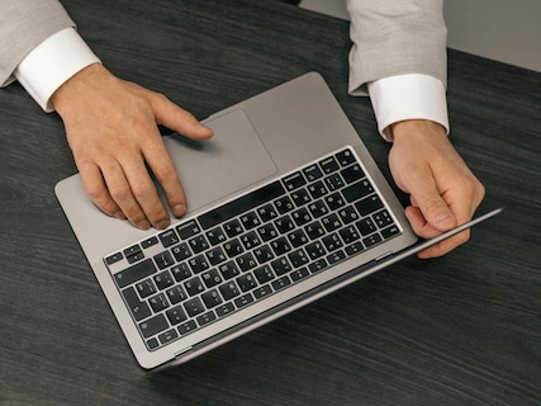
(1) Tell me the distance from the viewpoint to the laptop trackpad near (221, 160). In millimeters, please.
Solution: 1187 millimeters
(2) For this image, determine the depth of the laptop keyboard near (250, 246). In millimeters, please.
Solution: 1144 millimeters
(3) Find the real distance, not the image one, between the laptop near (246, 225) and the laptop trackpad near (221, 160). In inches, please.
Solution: 3.2 inches
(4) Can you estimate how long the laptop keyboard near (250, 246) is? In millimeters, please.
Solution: 281 millimeters
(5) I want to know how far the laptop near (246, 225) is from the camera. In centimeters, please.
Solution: 115.1 centimeters
